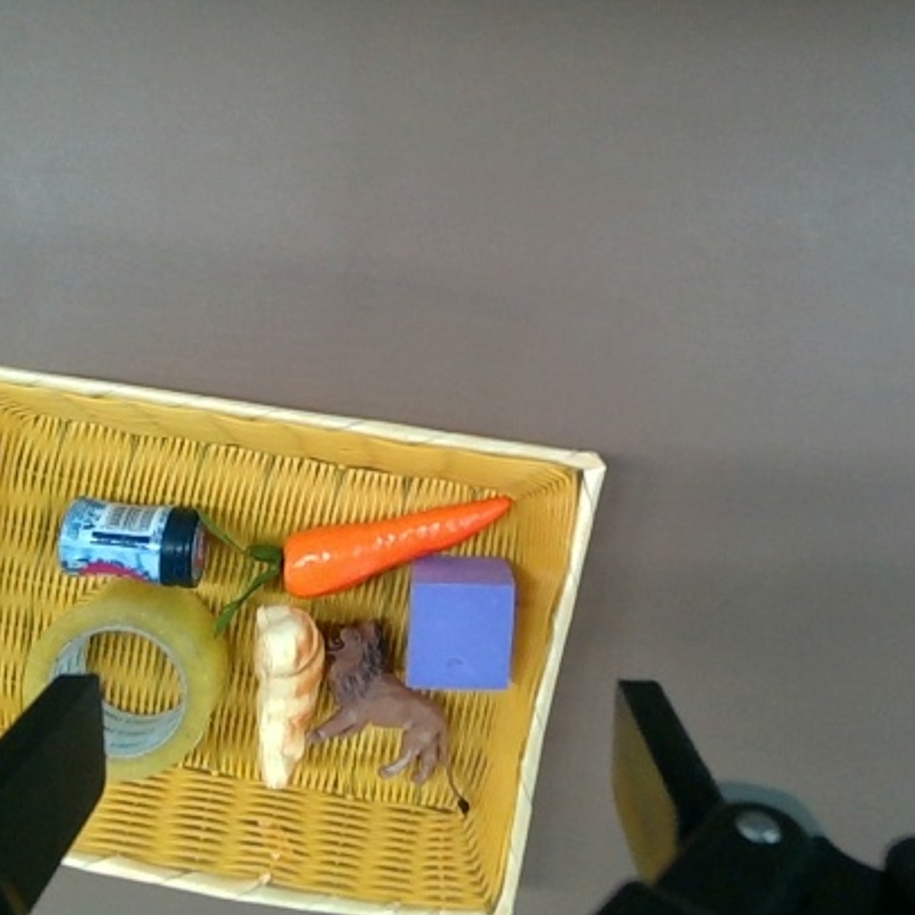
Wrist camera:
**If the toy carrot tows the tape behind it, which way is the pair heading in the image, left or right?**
Right.

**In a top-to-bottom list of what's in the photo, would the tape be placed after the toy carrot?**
Yes.

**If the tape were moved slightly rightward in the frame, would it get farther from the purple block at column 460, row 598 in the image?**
No.

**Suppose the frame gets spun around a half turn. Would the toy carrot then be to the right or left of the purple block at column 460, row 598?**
Right.

